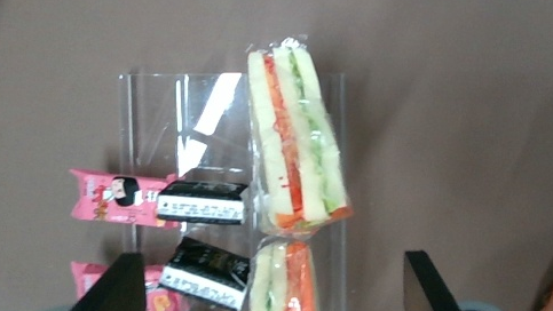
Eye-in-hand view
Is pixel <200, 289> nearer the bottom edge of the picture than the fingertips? yes
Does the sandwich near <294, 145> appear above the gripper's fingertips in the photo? yes
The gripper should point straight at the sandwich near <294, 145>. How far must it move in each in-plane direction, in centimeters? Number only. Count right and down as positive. (+0.2, -1.0)
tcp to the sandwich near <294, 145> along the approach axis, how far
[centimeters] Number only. 13.2
